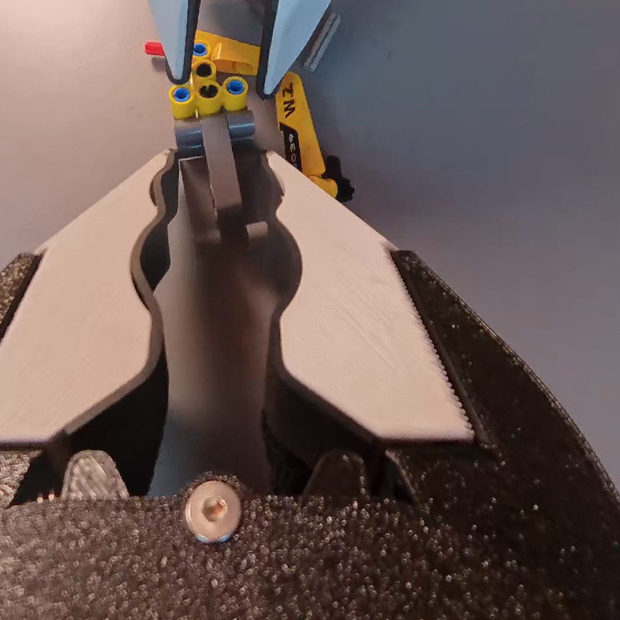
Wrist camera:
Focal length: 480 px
Say the depth of the yellow strip seen at (296, 126).
1) 58 cm 2) 116 cm 3) 15 cm 4) 29 cm
3) 15 cm
Compared with the spot at (9, 422), is the counter seen at (553, 69) closer to the camera?
1) No 2) Yes
1) No
Can you measure the yellow strip seen at (296, 126) to the counter seen at (553, 69)?
1) 6 cm 2) 15 cm 3) 4 cm 4) 9 cm
4) 9 cm
Depth reading at the spot at (375, 203)?
1) 16 cm 2) 52 cm 3) 28 cm 4) 9 cm
1) 16 cm
Tell me whether the spot at (226, 397) is closer to the camera than the spot at (386, 453).
1) Yes 2) No
2) No
How far away does the spot at (69, 232) sit from the point where this was shot?
1) 20 cm 2) 4 cm 3) 9 cm 4) 2 cm
3) 9 cm
the depth at the spot at (101, 427)?
1) 11 cm 2) 7 cm
2) 7 cm
